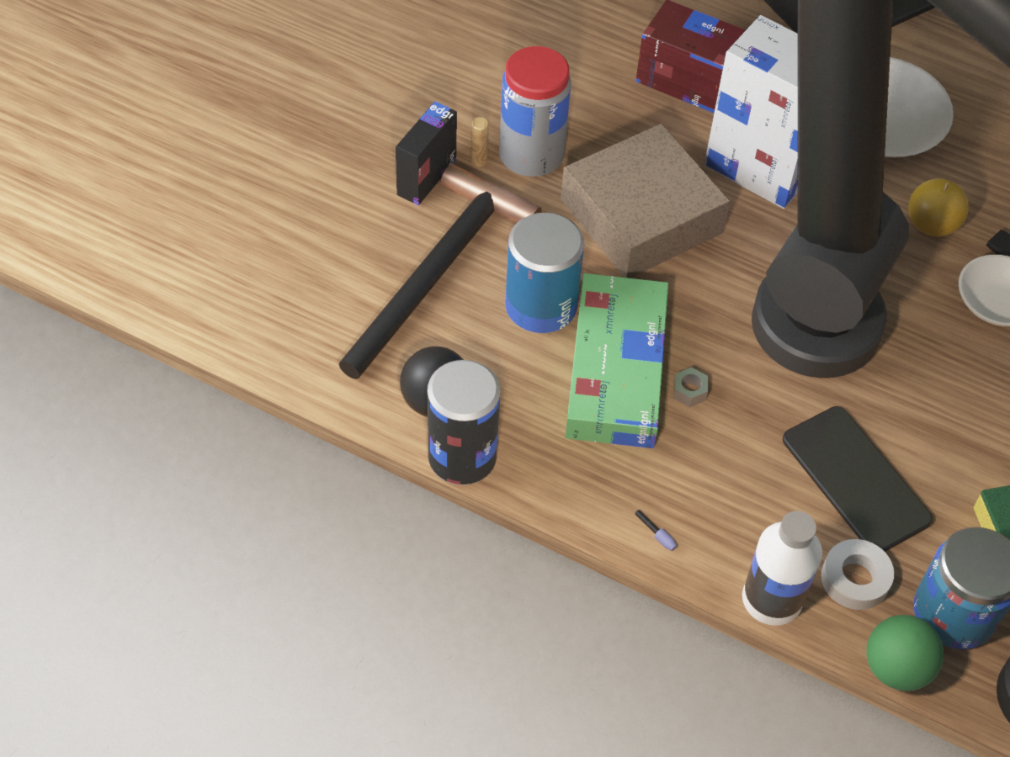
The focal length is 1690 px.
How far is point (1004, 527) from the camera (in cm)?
157.0
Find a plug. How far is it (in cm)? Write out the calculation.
Position in the image: (658, 532)
Edge pixels: (636, 510), (674, 549)
Span in the image = sqrt((674 - 636)^2 + (549 - 510)^2) = 54 px
Physical span ≈ 5.1 cm
Depth = focal length * physical span / span in the image = 1690 * 5.1 / 54 = 159.6 cm
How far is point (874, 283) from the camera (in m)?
1.593
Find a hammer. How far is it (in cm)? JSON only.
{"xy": [436, 261], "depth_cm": 173.2}
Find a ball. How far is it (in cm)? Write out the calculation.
Position in the image: (905, 653)
Edge pixels: (866, 653), (943, 653)
Span in the image = 943 - 866 = 77 px
Physical span ≈ 6.5 cm
Depth = focal length * physical span / span in the image = 1690 * 6.5 / 77 = 142.7 cm
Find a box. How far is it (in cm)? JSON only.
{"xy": [758, 113], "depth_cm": 174.1}
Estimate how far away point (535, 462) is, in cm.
163.0
